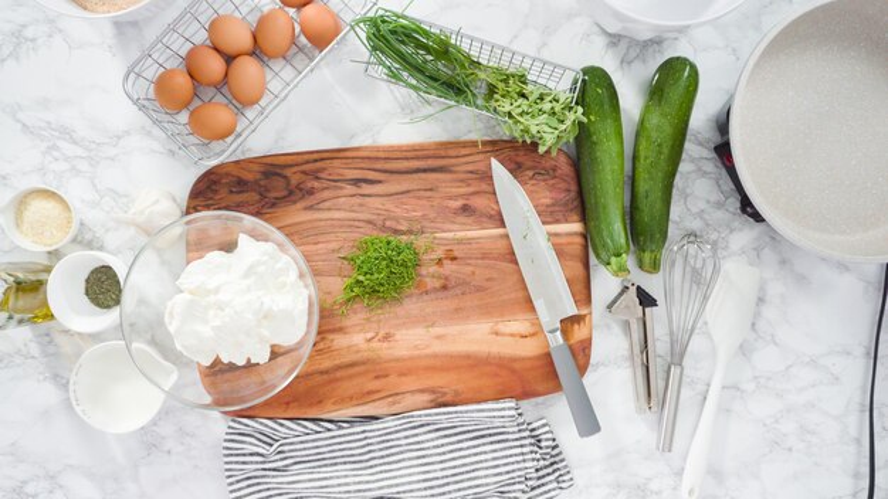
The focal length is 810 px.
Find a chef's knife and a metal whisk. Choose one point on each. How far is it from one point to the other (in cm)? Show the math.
Chef's knife: at (545, 288), depth ≈ 88.2 cm
Metal whisk: at (683, 316), depth ≈ 93.9 cm
Offset in the image plane ≈ 17.0 cm
Depth offset = 93.9 − 88.2 = 5.7 cm
Straight-line distance = √(offset in the image plane² + depth offset²) = √(17.0² + 5.7²) = 17.9 cm
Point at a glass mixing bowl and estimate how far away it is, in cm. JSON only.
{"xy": [163, 288], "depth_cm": 88.6}
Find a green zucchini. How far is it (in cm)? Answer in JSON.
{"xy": [658, 156], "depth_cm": 88.0}
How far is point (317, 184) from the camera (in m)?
0.908
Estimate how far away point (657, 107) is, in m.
0.877
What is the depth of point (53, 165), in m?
0.940
